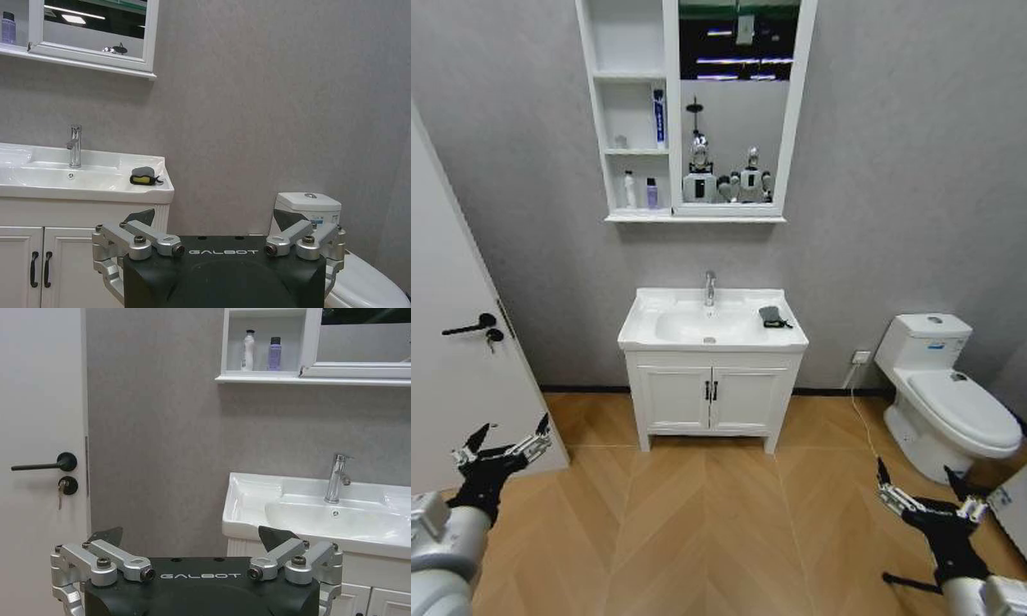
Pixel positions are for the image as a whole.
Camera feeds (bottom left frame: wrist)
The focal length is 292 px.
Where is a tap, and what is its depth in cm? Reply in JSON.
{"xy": [337, 478], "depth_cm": 108.6}
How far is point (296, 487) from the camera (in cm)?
118.3
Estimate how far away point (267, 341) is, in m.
1.124
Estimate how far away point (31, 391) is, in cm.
74.2
